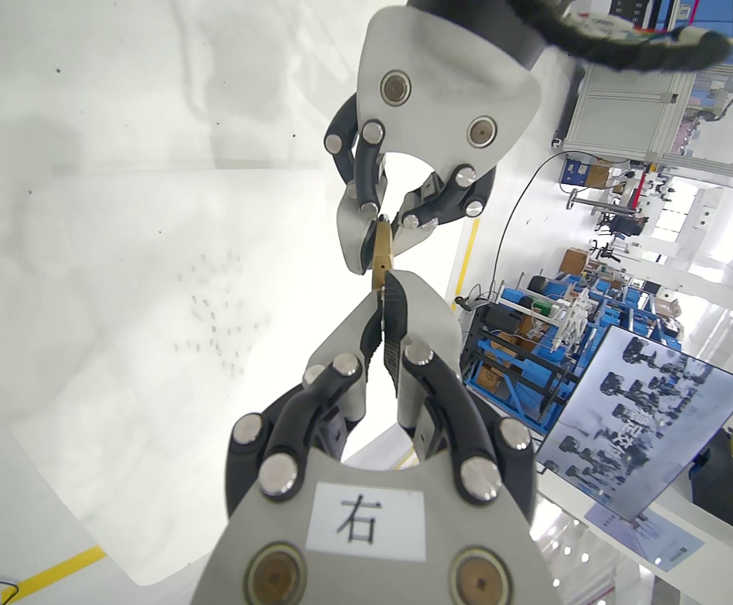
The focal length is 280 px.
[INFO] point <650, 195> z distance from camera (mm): 5469
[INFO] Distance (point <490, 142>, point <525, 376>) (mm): 3088
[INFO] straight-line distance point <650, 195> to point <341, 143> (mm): 8344
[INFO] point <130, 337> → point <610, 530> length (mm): 4053
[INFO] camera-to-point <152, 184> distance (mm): 189
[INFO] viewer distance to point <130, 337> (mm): 216
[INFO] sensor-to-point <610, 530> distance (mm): 2332
